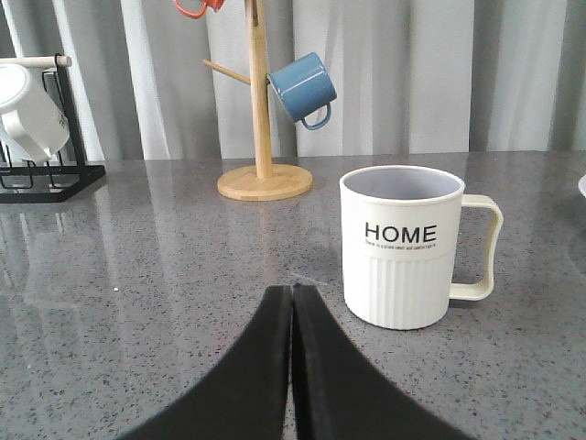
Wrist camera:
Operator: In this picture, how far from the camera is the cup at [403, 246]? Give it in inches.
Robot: I'd estimate 11.3 inches.
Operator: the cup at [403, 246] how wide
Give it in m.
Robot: Best guess: 0.103 metres.
